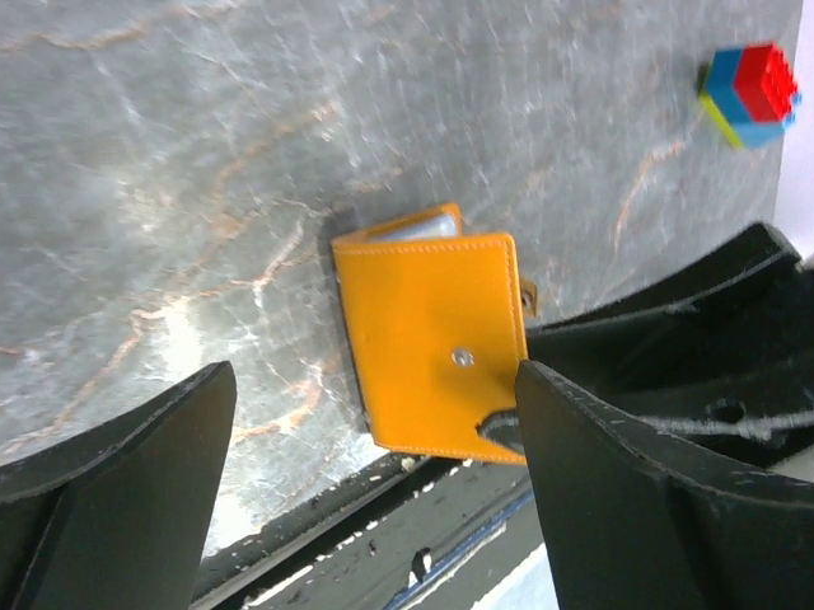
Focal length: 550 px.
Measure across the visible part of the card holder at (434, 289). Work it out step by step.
Real size ≈ 11.5 cm
Edges: (424, 211), (466, 456)
Apparent size = √((466 − 424)² + (456 − 211)²) = 249 px
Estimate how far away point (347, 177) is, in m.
0.24
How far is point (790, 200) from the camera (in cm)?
61.0
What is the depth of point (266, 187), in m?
0.21
